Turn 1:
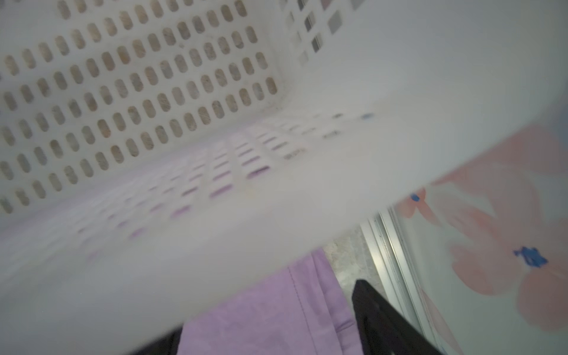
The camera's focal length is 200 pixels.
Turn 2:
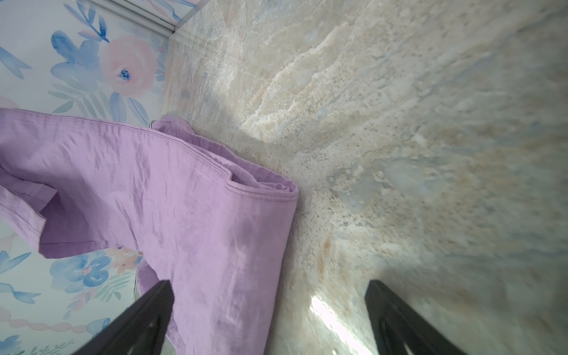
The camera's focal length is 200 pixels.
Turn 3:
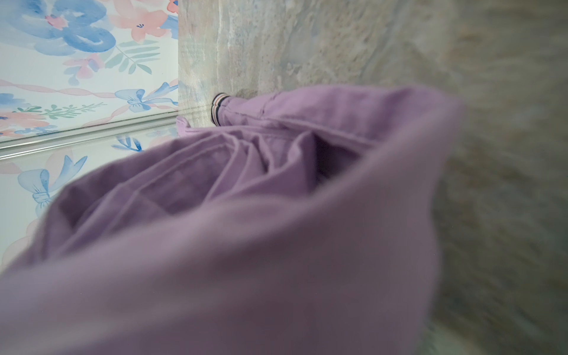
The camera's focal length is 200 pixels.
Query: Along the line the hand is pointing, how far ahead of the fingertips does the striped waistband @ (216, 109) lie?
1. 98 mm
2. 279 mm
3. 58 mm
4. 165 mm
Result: 1.
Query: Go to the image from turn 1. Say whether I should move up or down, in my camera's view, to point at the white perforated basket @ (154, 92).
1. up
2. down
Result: 1.
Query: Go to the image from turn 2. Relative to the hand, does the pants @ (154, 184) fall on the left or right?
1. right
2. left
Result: 2.
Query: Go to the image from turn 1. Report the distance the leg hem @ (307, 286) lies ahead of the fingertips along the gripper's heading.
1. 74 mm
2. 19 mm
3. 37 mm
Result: 3.
